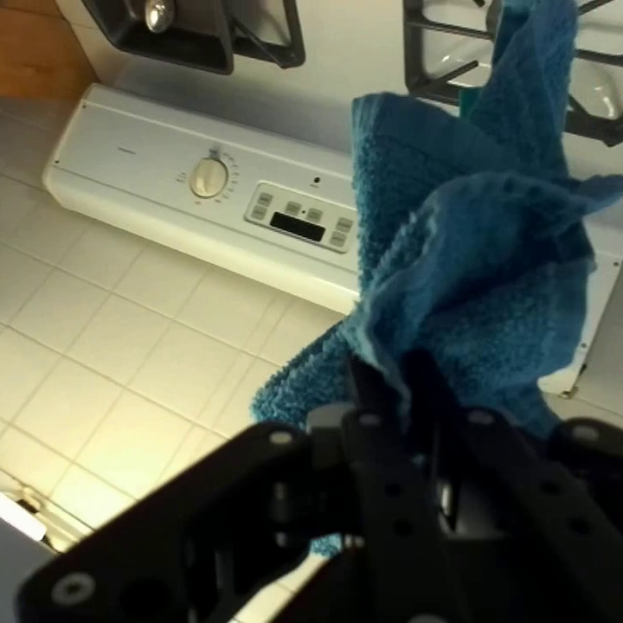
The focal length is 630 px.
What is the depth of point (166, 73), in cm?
102.1
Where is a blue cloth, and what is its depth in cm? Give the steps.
Location: (481, 260)
Opposite edges: (354, 190), (593, 268)
Size in the image = √((593 − 354)² + (268 − 190)²) = 251 px
True size ≈ 6.4 cm
Depth = focal length × true size ÷ size in the image = 630 × 6.4 ÷ 251 = 16.1 cm
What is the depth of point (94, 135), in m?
0.914
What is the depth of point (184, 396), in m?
0.835
